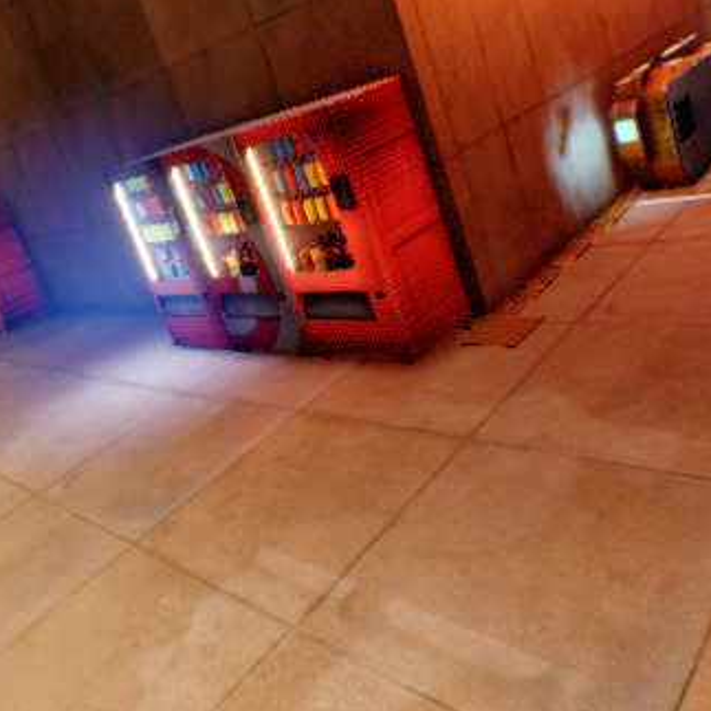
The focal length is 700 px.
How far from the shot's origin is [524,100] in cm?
614

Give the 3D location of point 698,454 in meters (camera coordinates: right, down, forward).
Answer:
(1.61, 0.44, 3.60)

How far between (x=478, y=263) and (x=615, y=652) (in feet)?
11.3

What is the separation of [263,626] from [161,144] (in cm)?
569

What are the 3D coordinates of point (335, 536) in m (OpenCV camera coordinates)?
(-0.12, 0.92, 3.88)

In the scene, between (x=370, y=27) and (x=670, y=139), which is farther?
(x=670, y=139)

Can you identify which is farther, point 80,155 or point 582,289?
point 80,155

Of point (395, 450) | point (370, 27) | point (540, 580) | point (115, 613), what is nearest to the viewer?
point (540, 580)

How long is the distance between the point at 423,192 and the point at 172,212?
2.47m

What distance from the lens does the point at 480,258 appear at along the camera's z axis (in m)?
5.74

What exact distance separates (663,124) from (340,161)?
12.2 ft

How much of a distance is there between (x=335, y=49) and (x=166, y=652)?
4352 millimetres

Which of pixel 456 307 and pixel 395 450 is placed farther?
pixel 456 307

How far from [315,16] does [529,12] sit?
210cm

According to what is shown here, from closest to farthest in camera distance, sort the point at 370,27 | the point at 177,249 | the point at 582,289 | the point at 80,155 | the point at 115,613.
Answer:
the point at 115,613 → the point at 370,27 → the point at 582,289 → the point at 177,249 → the point at 80,155

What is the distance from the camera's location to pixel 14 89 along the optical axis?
9.02 metres

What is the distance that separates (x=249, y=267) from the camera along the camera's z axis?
20.7 feet

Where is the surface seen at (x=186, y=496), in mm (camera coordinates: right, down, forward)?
(-1132, 897, 4728)

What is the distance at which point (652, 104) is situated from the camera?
673 centimetres

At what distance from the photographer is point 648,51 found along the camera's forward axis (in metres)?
7.99

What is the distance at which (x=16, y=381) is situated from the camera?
848 centimetres

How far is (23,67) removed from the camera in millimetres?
8589

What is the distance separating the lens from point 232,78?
20.6 feet
